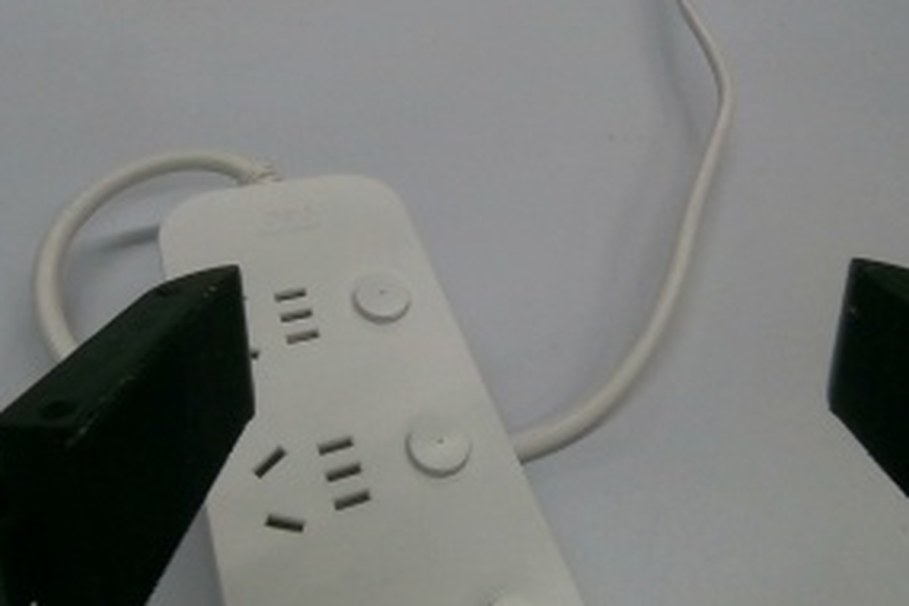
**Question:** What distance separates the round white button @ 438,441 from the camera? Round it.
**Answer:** Measured from the camera, the round white button @ 438,441 is 16 cm away.

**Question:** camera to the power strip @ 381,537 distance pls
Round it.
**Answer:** The power strip @ 381,537 lies at roughly 14 cm from the camera.

